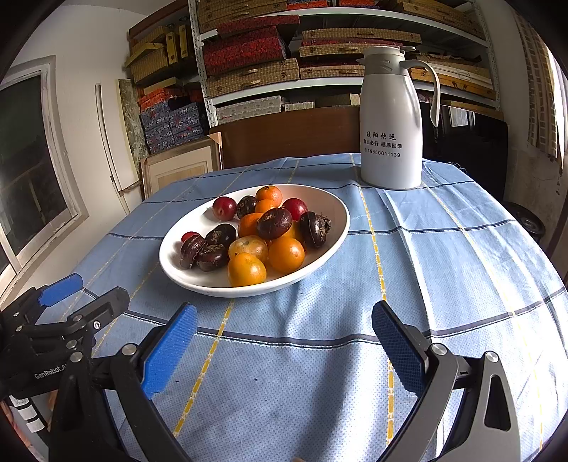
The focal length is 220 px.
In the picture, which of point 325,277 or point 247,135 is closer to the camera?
point 325,277

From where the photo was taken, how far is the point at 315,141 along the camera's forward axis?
43.75 inches

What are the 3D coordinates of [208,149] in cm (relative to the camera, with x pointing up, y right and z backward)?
(54.5, -45.3, -115.2)

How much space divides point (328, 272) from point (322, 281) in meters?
0.016

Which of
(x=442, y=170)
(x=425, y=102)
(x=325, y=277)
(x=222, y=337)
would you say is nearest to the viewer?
(x=222, y=337)

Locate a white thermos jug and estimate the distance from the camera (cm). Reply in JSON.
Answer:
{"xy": [391, 121], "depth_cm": 32.6}

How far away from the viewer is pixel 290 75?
0.921m

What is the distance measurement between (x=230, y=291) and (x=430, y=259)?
0.744 ft

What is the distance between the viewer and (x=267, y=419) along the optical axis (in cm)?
11.9

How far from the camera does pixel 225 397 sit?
13.6 cm

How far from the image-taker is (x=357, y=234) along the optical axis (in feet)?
0.941

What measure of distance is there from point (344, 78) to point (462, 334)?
4.039ft

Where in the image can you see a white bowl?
[178,249]

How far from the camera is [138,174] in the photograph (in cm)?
128.2

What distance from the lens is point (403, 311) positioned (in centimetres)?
17.7

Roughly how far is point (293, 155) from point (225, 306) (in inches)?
43.57

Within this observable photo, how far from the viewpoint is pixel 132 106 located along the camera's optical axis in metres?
1.064

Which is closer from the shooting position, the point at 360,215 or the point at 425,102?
the point at 360,215

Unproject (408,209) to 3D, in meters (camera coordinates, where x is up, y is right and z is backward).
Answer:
(0.055, 0.206, -0.324)
